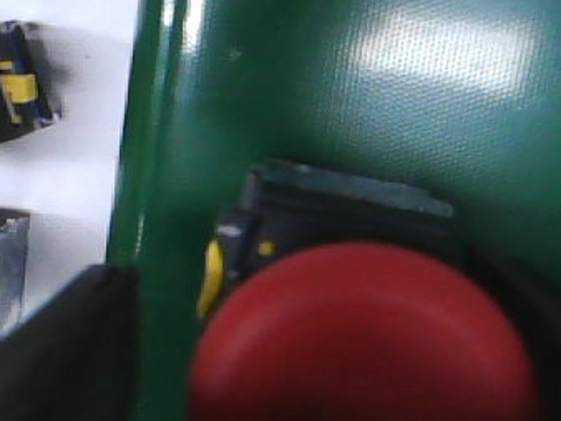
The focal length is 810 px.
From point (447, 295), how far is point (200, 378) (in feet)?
0.10

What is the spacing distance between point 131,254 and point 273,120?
39 millimetres

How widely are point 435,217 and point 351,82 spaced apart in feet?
0.12

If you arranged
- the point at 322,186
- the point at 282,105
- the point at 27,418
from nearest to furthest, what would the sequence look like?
1. the point at 27,418
2. the point at 322,186
3. the point at 282,105

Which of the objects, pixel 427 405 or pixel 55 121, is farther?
pixel 55 121

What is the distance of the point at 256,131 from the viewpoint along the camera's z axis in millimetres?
159

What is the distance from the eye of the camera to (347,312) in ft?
0.32

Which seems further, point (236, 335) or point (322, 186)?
point (322, 186)

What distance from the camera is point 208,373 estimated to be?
0.10 meters

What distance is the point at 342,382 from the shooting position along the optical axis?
0.323 feet

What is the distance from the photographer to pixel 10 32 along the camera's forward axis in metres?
0.20

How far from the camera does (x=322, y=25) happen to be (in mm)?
154

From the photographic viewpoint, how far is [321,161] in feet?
0.52

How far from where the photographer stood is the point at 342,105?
15.7cm

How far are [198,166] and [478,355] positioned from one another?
0.08 metres

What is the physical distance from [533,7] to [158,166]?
0.08 m

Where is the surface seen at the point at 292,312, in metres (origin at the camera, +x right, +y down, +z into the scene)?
(0.002, 0.012, 0.099)

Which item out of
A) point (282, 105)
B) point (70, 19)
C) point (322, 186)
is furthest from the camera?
point (70, 19)

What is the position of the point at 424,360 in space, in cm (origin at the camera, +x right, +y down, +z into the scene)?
(1.7, 1.8, 9.8)

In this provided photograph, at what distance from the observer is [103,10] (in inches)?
8.78

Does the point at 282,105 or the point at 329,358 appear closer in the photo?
the point at 329,358

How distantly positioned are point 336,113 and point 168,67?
1.34 inches

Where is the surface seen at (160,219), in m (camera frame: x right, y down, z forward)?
(-0.024, 0.002, 0.163)
